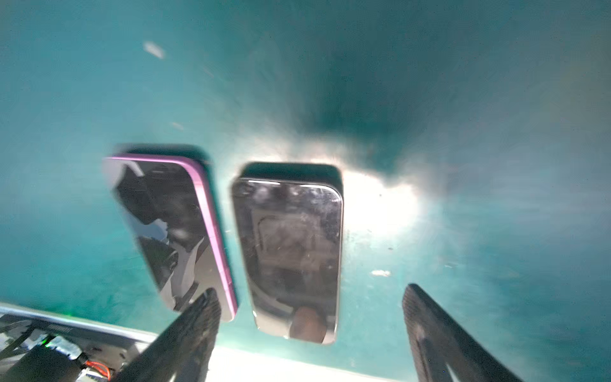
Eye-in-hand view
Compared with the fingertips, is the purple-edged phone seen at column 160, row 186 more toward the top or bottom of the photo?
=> top
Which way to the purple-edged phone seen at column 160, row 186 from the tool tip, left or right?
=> left
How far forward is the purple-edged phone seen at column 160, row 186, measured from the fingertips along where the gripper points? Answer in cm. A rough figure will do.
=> approx. 7cm
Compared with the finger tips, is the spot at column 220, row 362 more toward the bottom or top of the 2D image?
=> bottom
